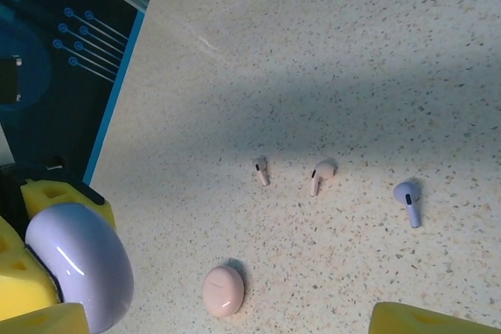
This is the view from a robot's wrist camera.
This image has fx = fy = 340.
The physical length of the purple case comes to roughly 1.8in.
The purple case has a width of 1.0in.
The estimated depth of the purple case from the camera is 4.3in.
